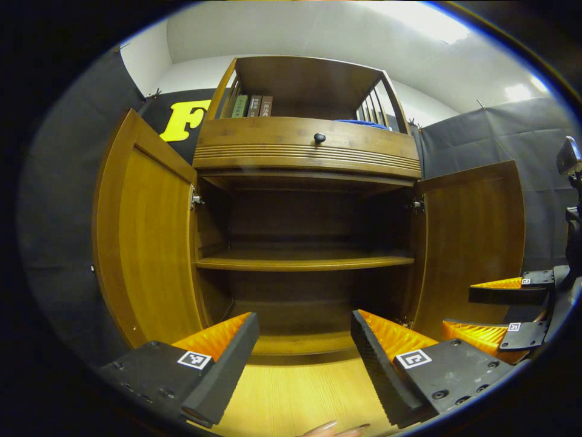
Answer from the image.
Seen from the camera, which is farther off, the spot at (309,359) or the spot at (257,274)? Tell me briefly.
the spot at (257,274)
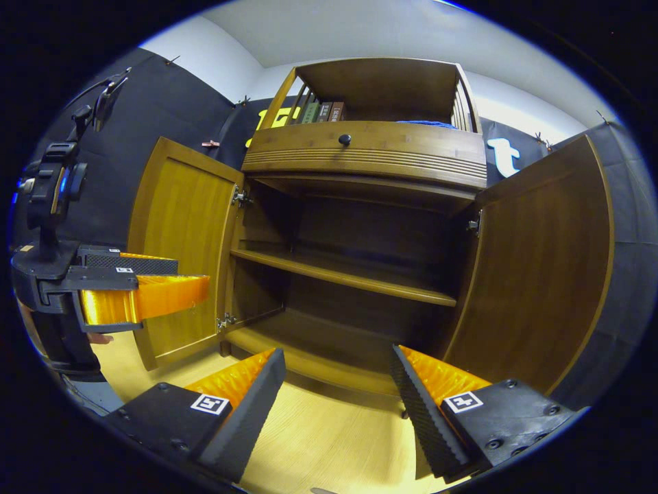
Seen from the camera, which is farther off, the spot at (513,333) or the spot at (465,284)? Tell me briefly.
the spot at (465,284)
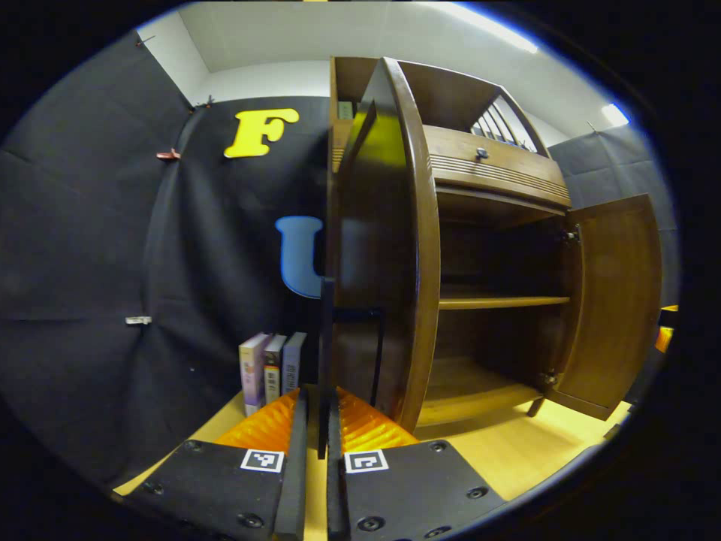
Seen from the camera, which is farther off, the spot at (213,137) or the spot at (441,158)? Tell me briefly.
the spot at (213,137)
